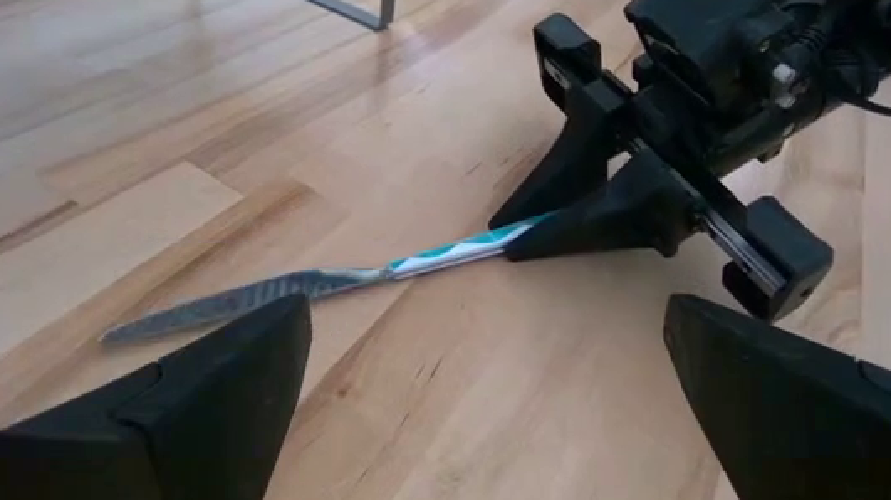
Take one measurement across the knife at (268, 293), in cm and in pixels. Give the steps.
Real span ≈ 18.5 cm
Edges: (105, 332), (524, 234)
Span in the image = sqrt((524 - 105)^2 + (332 - 234)^2) = 430 px
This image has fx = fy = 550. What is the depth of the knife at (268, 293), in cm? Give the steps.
Depth = focal length * real span / span in the image = 550 * 18.5 / 430 = 23.7 cm
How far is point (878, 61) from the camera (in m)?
0.21
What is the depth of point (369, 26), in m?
0.41
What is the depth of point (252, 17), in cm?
39.4
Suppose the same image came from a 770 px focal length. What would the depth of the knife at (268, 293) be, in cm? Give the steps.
Depth = focal length * real span / span in the image = 770 * 18.5 / 430 = 33.1 cm
